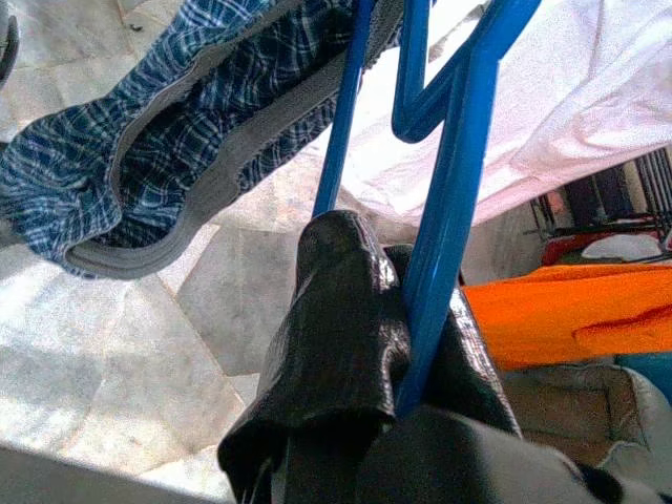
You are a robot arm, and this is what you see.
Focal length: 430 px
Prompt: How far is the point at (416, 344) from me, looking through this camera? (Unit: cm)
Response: Estimated at 6.0cm.

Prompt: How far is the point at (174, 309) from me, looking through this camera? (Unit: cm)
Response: Estimated at 76.4cm.

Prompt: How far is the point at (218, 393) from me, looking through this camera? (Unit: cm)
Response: Estimated at 73.5cm.

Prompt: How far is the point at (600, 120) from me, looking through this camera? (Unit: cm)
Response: Estimated at 67.7cm.

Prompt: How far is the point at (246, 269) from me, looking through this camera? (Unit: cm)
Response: Estimated at 84.1cm.

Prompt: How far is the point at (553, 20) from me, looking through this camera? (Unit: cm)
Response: Estimated at 56.7cm.

